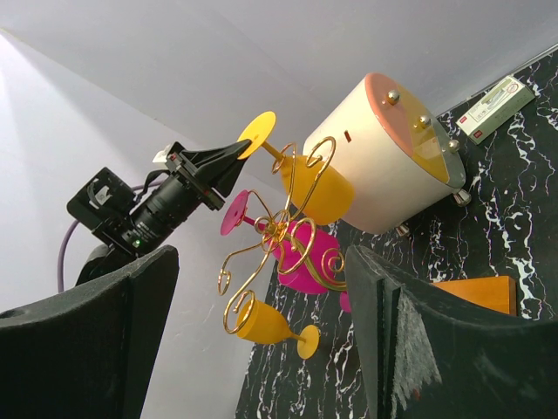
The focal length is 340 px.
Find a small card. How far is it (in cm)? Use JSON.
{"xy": [494, 105], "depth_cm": 58.9}
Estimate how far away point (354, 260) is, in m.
0.132
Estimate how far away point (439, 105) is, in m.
0.758
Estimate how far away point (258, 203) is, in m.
1.154
